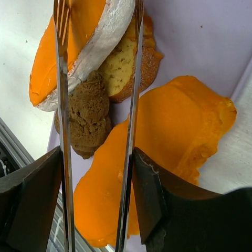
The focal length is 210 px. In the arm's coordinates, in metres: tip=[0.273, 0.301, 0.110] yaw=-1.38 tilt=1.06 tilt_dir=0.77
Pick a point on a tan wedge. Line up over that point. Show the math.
Tan wedge: pixel (122, 73)
Going straight down, the gripper lands at: (136, 145)
Offset right in the image ≈ -0.031 m
Offset up in the image ≈ 0.069 m
Image right, in the arm's axes = (cos(yaw), sin(yaw)) = (cos(-1.38), sin(-1.38)) = (0.190, -0.982)
Image up, in the arm's axes = (-sin(yaw), cos(yaw)) = (0.982, 0.190)
Move = offset right * image right + offset up * image up = -0.031 * (0.190, -0.982) + 0.069 * (0.982, 0.190) = (0.062, 0.044) m
New position = tip + move = (0.273, 0.301) + (0.062, 0.044) = (0.335, 0.345) m
Distance to move = sqrt(0.062^2 + 0.044^2) = 0.076 m
Lined up to begin with (within 0.02 m)? 0.076 >= 0.02, so no
